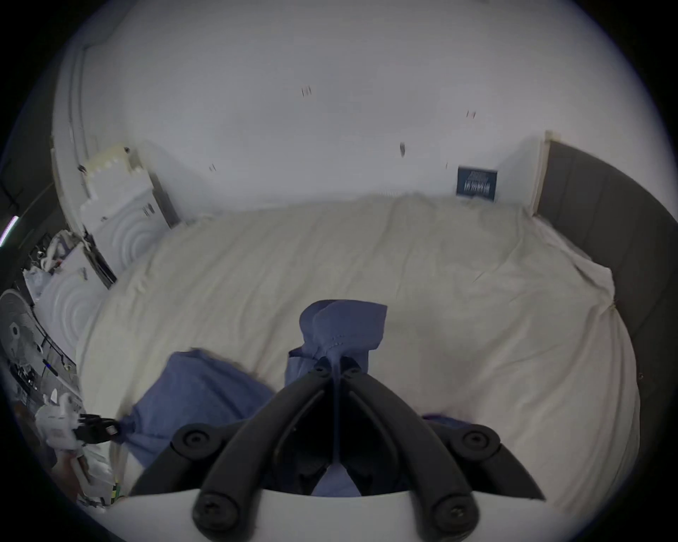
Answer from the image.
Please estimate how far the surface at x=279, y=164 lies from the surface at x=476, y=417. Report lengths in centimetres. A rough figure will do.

102

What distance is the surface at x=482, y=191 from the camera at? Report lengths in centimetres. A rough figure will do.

63

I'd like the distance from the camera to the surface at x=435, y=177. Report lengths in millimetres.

672

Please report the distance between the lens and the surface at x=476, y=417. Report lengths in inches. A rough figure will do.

7

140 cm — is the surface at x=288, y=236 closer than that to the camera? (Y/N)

Y.

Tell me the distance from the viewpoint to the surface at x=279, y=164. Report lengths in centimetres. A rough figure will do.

80

